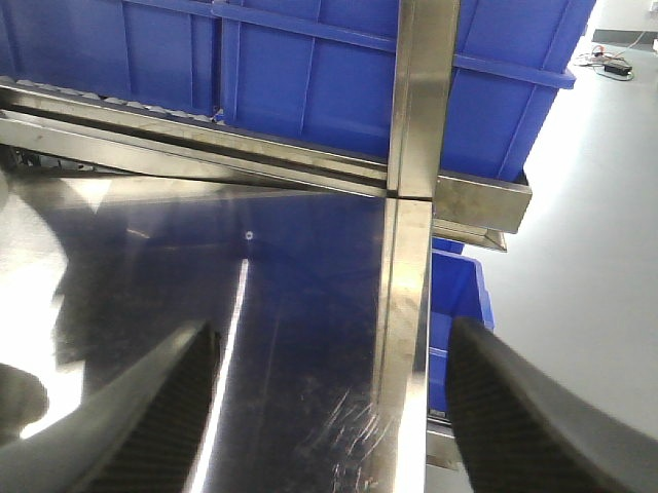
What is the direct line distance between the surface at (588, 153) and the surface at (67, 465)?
About 308.8 cm.
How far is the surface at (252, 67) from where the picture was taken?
About 70.7 cm.
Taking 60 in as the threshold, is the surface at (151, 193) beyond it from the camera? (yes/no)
No.
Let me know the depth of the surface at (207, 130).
About 71.2 cm.
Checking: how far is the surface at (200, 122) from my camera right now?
About 72.7 cm.
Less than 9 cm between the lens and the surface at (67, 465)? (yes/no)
Yes.
